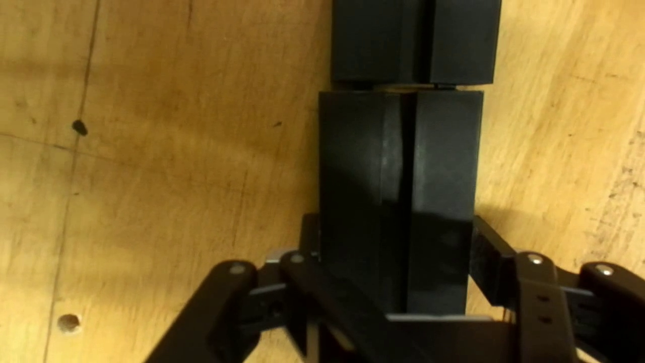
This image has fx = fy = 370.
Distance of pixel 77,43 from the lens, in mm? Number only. 147
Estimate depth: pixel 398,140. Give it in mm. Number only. 146
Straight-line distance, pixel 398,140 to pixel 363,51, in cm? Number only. 3.7
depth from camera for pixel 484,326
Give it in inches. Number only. 3.7
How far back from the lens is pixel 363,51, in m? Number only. 0.139
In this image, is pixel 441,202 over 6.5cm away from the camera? Yep.
